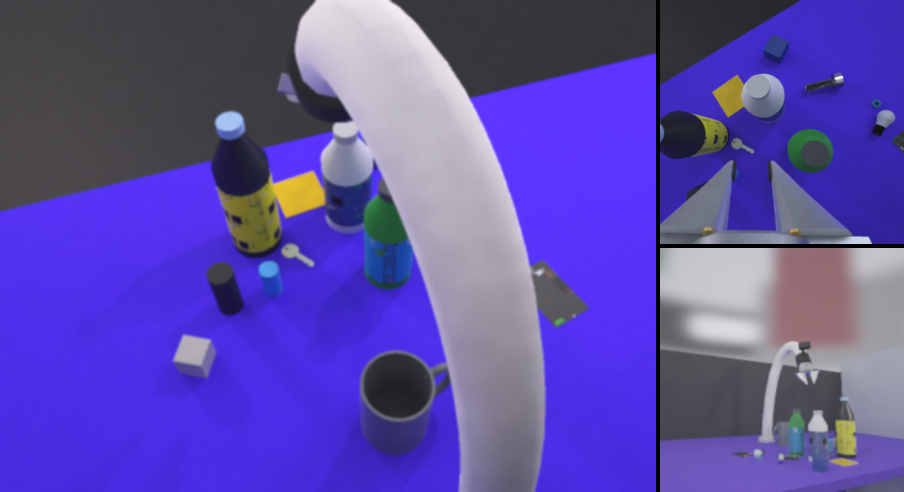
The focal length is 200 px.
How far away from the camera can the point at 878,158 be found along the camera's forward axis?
405mm

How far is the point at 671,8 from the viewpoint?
1.126 metres

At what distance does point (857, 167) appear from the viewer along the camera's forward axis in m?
0.404

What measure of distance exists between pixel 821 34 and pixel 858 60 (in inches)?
3.52

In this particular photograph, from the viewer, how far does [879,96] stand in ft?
1.359

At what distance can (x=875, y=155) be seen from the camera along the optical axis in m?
0.405

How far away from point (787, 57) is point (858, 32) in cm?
14.3

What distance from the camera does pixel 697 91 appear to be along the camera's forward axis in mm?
420

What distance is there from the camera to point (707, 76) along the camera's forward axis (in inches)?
16.65

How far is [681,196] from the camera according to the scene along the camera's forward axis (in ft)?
1.318

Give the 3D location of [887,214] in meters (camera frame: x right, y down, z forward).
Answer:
(0.185, 0.166, 0.397)

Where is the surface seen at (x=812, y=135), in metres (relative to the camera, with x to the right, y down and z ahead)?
(0.037, 0.017, 0.275)

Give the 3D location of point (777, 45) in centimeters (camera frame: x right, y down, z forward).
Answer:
(-1.1, -14.6, 38.9)

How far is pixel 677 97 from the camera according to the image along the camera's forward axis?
16.54 inches
